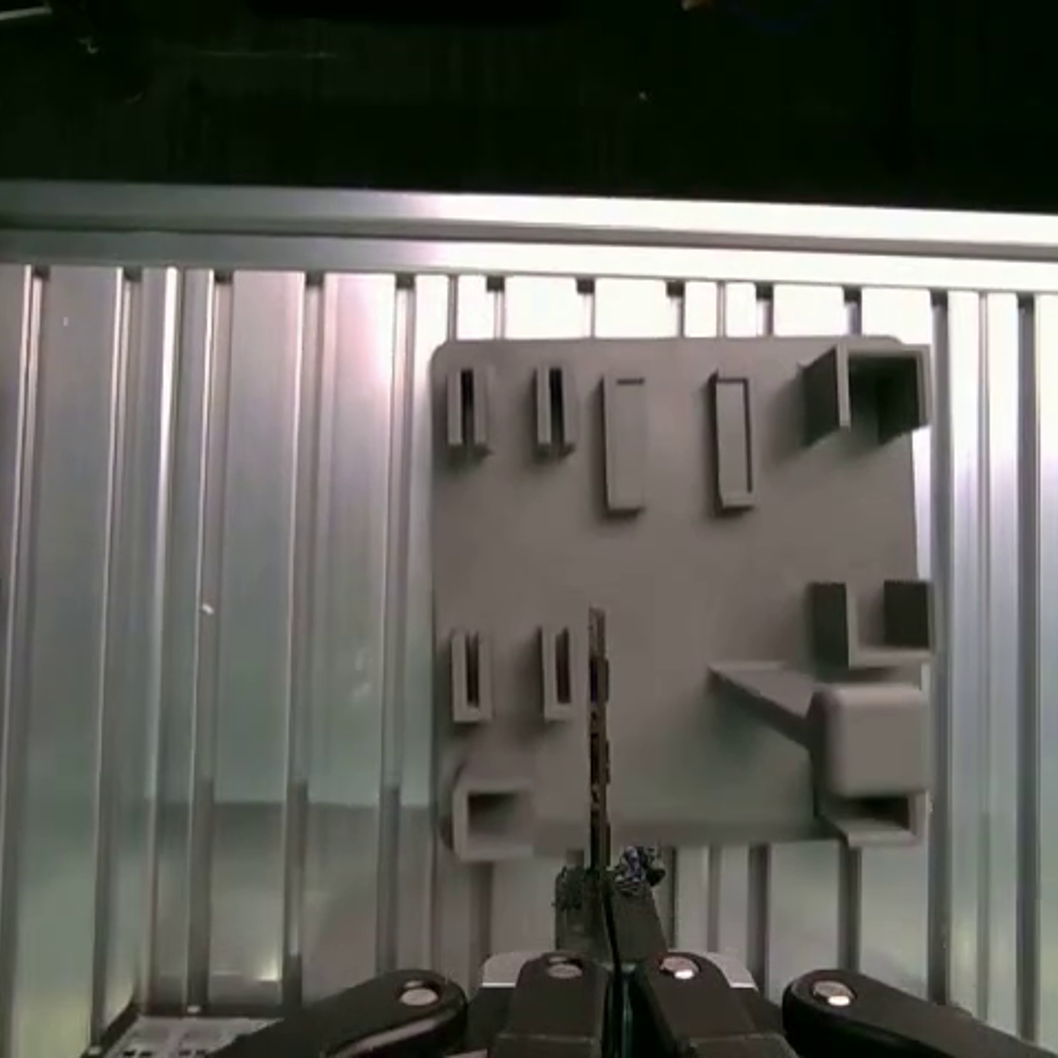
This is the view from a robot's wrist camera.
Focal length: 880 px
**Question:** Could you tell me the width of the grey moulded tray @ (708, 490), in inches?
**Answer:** 7.8 in

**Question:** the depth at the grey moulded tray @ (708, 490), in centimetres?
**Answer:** 37.3 cm

